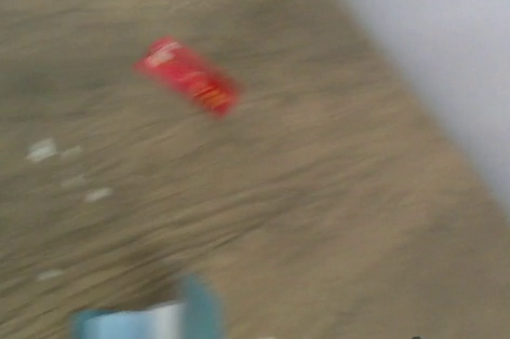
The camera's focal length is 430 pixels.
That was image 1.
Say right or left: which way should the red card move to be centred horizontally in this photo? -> right
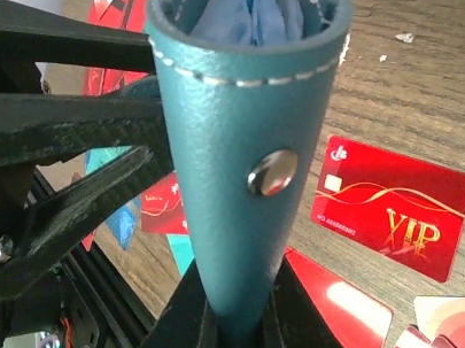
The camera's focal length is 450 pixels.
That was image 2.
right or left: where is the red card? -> right
